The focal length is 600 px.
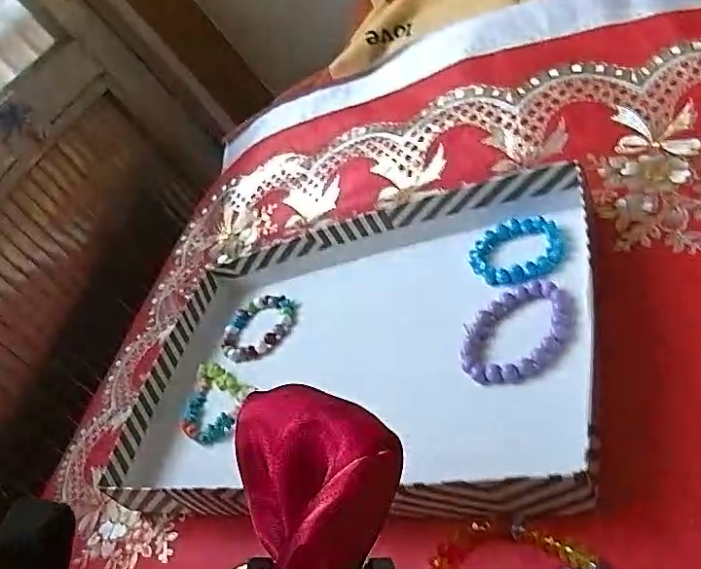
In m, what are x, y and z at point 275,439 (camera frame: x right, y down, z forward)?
(-0.015, 0.030, 0.115)

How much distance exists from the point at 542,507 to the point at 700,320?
0.444 ft

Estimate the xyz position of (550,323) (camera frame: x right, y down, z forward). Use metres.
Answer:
(0.112, 0.018, 0.326)

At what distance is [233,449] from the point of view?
1.272ft

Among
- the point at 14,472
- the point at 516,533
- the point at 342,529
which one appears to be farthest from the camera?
the point at 14,472

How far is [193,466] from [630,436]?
0.289 m

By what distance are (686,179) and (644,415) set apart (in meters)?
0.188

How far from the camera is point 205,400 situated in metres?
0.446

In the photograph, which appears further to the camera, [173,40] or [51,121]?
[173,40]

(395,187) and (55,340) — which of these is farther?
(55,340)

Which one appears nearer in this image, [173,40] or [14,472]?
[14,472]

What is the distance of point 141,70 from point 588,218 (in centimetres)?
76.6

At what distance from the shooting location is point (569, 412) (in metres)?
0.278

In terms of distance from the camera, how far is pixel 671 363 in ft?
0.882

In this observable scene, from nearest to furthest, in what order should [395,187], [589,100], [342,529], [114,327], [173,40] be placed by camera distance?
[342,529] → [589,100] → [395,187] → [114,327] → [173,40]

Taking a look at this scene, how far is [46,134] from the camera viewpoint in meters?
0.712

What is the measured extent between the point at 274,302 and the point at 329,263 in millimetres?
55

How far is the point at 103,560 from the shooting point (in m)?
0.382

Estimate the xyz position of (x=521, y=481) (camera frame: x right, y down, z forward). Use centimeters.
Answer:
(7.0, 7.7, 22.6)

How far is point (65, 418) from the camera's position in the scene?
66.7 cm

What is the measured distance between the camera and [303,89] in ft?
2.166

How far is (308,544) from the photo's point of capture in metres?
0.098

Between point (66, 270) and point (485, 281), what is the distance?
56.0 cm
